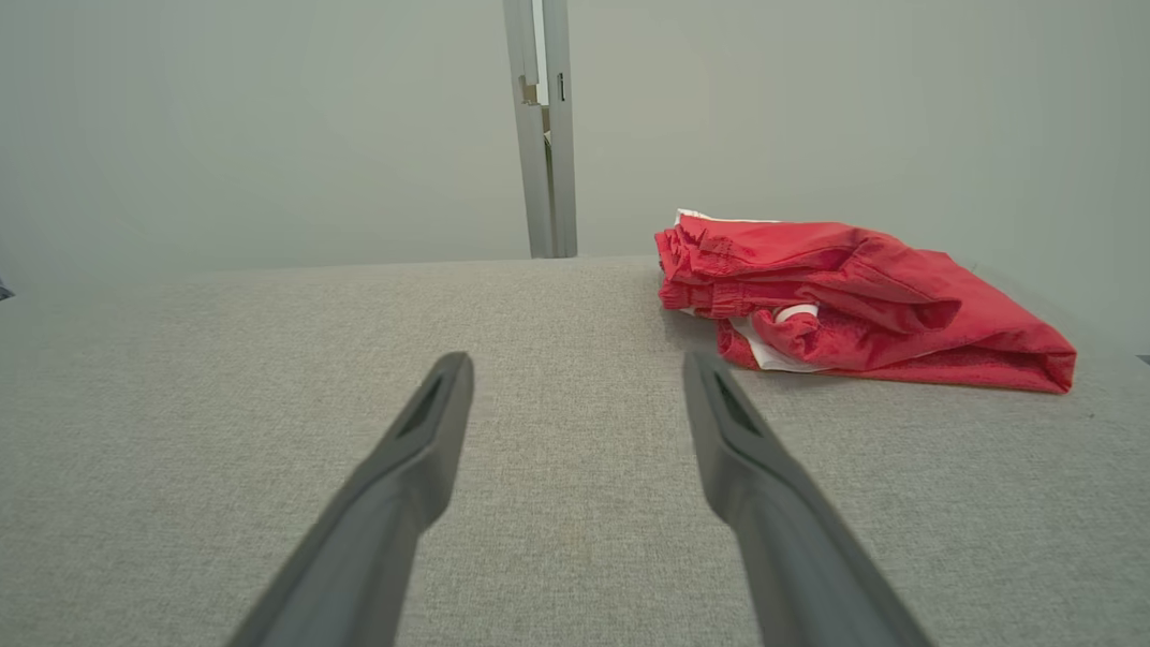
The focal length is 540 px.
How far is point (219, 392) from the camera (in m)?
0.35
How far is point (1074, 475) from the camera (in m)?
0.26
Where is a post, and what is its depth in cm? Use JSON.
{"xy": [561, 155], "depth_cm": 75.9}
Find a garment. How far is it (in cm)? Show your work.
Pixel: (870, 294)
Opposite edges: (661, 284), (1033, 315)
Apparent size = sqrt((1033 - 661)**2 + (315 - 284)**2) = 373 px
Physical size ~ 21.8 cm
Depth = focal length * physical size / apparent size = 540 * 21.8 / 373 = 31.6 cm
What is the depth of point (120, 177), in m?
0.81
